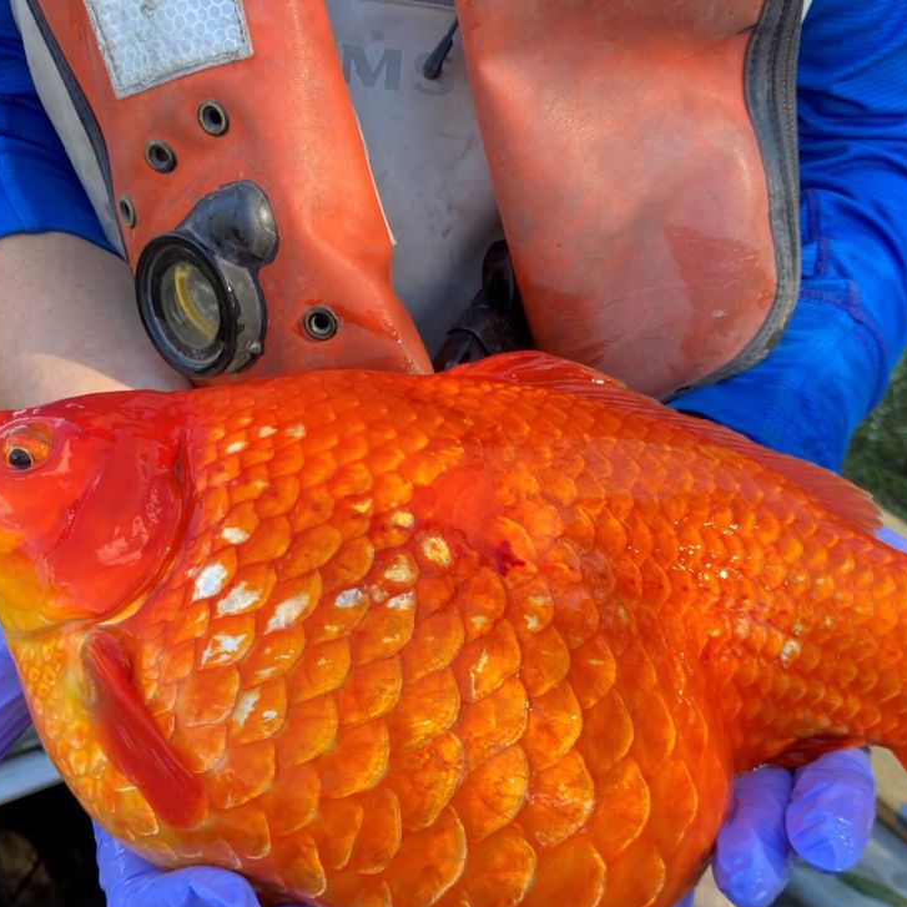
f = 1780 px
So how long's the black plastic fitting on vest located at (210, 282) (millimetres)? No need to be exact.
About 59 millimetres, I think.
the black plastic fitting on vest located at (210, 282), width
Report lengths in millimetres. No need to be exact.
39 millimetres, roughly.
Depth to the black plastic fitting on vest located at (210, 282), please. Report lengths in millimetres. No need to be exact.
It's 528 millimetres away.
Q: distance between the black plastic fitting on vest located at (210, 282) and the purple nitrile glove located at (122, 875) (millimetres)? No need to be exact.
They're about 175 millimetres apart.
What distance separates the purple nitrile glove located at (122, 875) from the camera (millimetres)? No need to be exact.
That's 517 millimetres.
